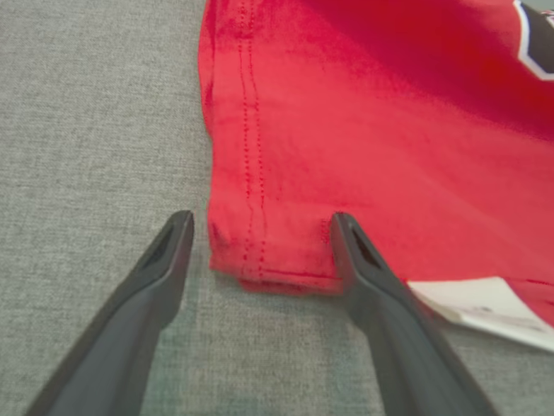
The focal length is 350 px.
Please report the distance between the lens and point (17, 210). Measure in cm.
11.6 centimeters
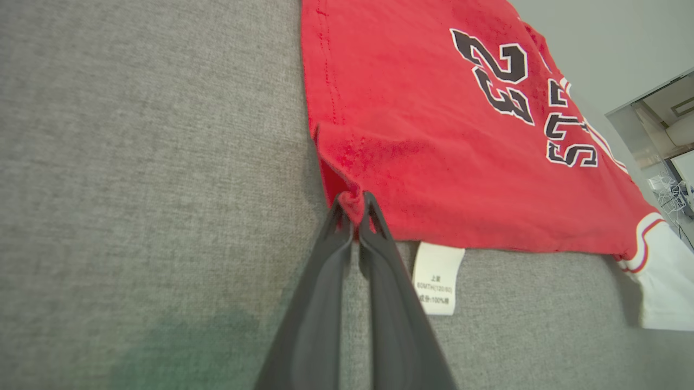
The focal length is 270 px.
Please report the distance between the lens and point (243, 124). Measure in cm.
10.8 centimeters
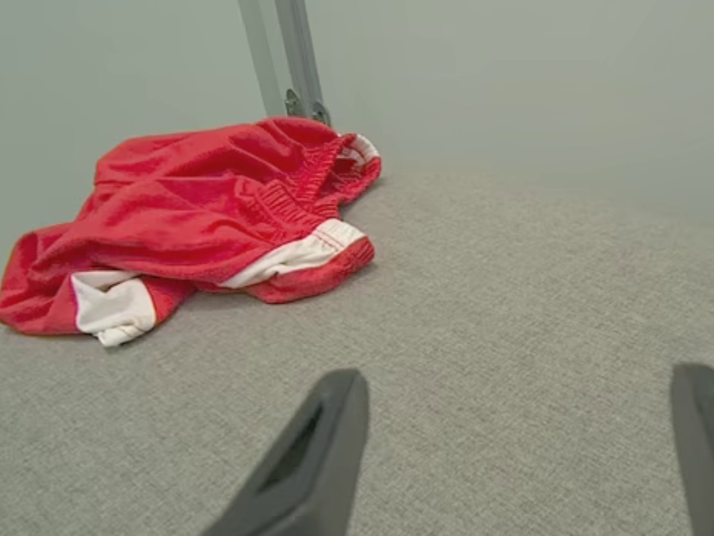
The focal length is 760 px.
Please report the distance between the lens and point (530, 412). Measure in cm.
29.3 centimeters
